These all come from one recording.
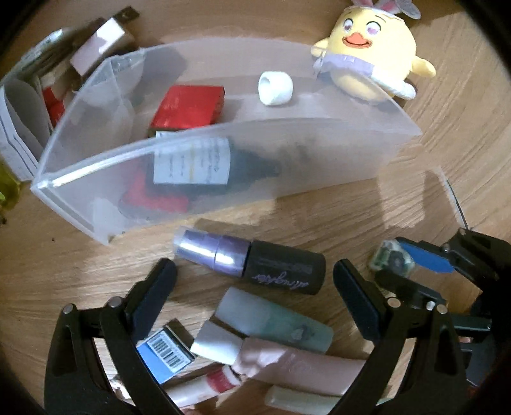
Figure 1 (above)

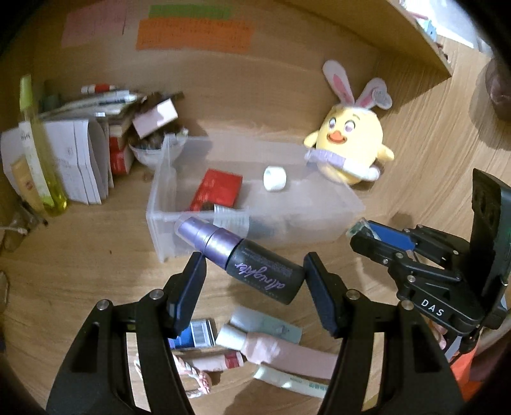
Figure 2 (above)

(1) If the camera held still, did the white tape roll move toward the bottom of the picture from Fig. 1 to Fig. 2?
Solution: yes
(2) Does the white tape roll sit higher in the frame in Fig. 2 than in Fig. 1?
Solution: no
